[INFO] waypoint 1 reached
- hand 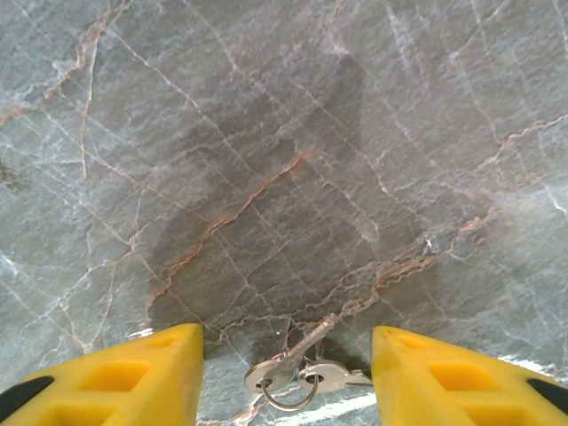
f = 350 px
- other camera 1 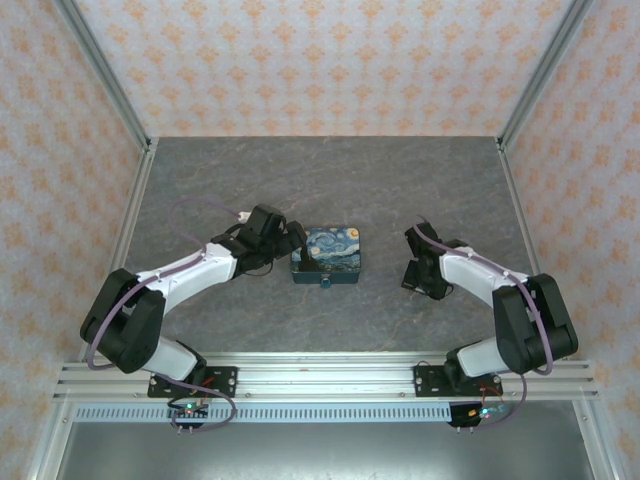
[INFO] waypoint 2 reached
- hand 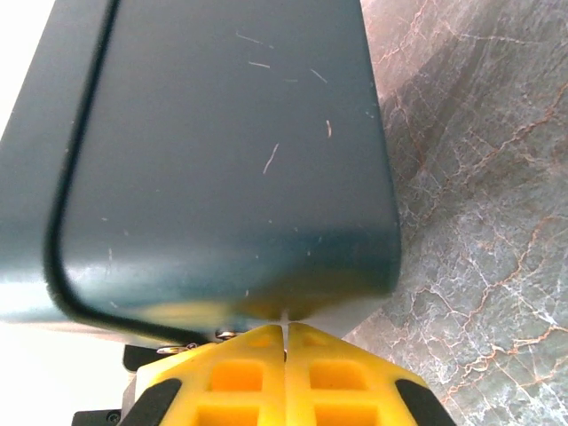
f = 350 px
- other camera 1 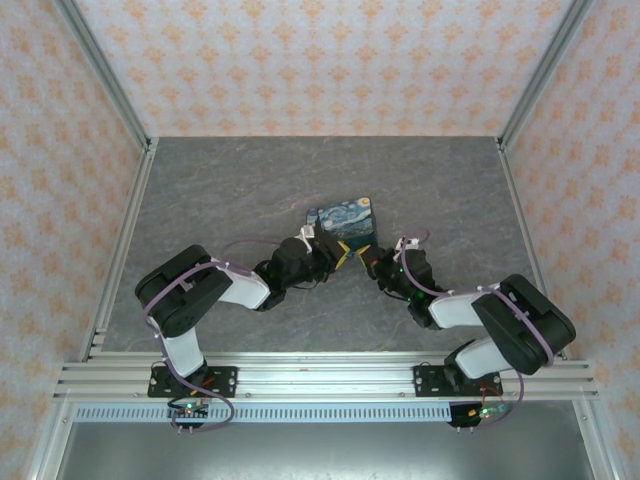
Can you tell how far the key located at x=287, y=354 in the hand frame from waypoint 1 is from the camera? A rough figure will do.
0.09 meters
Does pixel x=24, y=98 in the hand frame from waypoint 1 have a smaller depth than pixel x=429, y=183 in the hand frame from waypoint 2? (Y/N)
Y
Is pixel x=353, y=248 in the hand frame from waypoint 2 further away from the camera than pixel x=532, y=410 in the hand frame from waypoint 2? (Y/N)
N
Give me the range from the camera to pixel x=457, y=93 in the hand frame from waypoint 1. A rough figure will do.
0.07 meters
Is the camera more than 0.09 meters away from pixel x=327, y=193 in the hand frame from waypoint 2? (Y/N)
N
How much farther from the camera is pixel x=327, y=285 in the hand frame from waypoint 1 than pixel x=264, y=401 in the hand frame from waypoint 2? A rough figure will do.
0.03 meters
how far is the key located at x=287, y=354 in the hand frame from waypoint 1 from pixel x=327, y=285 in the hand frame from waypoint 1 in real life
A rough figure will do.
0.02 meters
